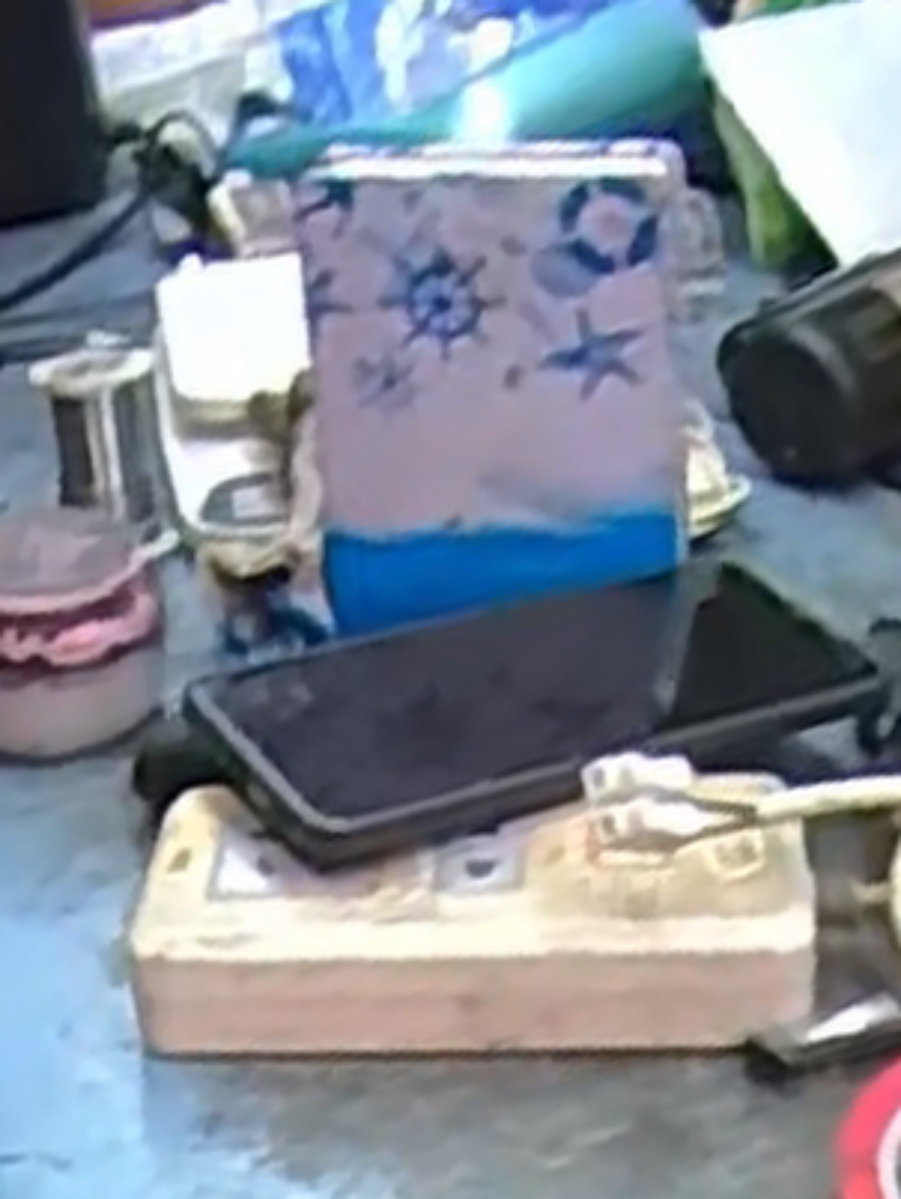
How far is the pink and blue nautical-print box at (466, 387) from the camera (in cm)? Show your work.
Edges: (483, 148), (483, 605)
True size ≈ 12.1 cm
Size in pixels = 605 − 148 = 457 px
Focal length ≈ 2400 px
Distance = focal length × true size / size in pixels = 2400 × 12.1 / 457 = 63.5 cm
